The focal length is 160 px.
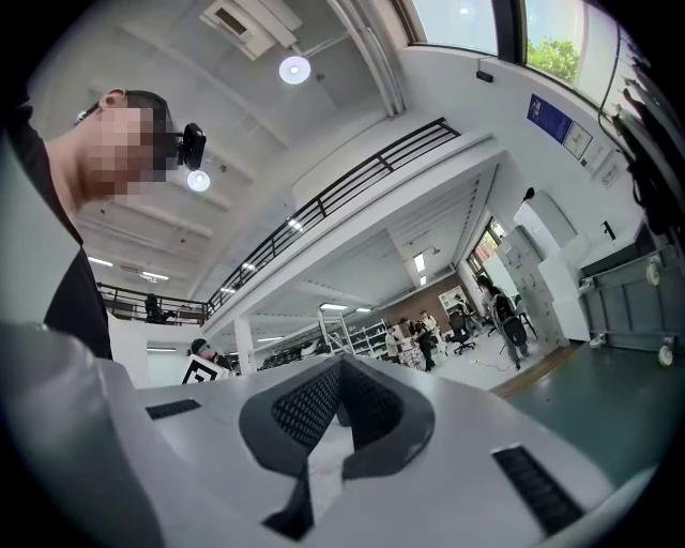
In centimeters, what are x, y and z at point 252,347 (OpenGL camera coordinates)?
(-188.6, -146.7, -289.7)

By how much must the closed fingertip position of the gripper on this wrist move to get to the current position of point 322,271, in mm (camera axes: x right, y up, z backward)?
(-411, 133, -2973)

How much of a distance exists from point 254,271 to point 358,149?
3.451 metres

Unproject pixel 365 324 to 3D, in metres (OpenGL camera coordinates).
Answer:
(0.888, -2.092, -6.679)

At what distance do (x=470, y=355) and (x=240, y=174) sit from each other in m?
7.775

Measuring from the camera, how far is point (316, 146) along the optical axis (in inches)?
128.28

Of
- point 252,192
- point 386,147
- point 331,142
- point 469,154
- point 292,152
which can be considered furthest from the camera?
point 252,192

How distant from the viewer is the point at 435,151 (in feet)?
5.184

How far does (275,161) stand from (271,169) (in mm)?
294

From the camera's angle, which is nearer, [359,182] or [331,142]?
[359,182]

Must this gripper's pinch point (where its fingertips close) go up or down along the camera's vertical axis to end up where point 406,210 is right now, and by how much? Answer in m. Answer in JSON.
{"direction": "up", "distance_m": 0.850}

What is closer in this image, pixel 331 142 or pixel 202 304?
pixel 331 142

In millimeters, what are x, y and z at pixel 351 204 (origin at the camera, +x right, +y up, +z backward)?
(92, 919, -2010)

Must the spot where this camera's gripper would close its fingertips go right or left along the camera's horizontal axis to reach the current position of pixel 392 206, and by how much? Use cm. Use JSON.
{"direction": "right", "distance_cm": 58.0}

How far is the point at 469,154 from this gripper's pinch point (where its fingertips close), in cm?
256.3

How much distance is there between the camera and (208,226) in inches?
184.65

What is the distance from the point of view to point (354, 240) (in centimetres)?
207.6

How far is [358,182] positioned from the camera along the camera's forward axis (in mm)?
2449

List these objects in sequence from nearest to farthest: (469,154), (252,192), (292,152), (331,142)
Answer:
(469,154), (331,142), (292,152), (252,192)

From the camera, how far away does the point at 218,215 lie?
4574 millimetres

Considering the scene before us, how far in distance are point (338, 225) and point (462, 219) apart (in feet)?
9.692

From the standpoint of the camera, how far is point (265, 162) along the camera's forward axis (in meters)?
3.838

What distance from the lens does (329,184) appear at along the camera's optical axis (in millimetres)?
2877

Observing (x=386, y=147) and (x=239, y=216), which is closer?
(x=386, y=147)

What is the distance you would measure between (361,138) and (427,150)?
5.064ft

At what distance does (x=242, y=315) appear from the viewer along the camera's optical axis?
2.969 m

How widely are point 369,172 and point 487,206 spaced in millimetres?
2260
